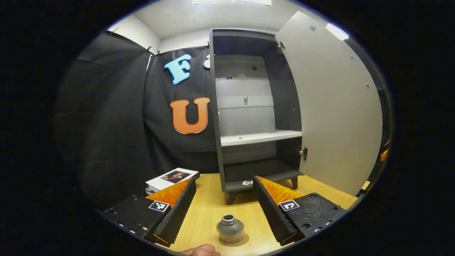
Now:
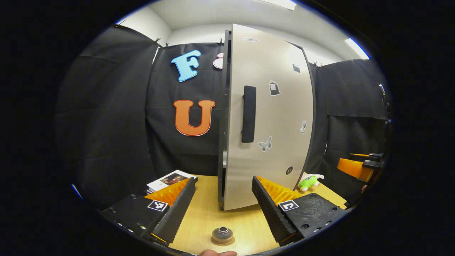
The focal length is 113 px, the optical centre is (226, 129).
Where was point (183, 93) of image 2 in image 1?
[178, 94]
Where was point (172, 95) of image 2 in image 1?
[168, 97]
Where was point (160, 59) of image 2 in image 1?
[154, 66]
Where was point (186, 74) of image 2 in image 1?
[180, 77]
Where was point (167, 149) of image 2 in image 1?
[167, 150]
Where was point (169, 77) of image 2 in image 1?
[163, 81]
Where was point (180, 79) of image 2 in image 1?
[174, 82]
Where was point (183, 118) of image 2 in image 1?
[181, 117]
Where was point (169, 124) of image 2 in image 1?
[167, 125]
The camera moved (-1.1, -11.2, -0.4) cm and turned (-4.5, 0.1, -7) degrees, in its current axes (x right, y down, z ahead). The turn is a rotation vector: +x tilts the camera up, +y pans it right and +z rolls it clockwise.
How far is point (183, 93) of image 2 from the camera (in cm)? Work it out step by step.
Match in image 1: (178, 94)
Lens distortion: too large to triangulate
Depth by eye ≈ 77.5 cm
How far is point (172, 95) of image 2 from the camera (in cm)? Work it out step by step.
Match in image 1: (168, 97)
Lens distortion: too large to triangulate
Depth by eye ≈ 76.7 cm
